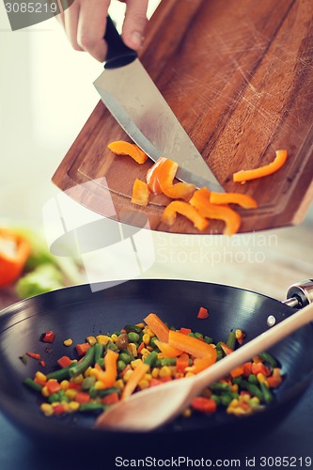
Please compute the straight-line distance between the knife handle at (117, 48) and the knife at (148, 112). Give it in m.
=> around 0.074 m
Give your best guess for how wide the green bean at (84, 363) is. Give it in m.
=> around 0.008 m
Is the knife's width under 0.03 m?
=> no
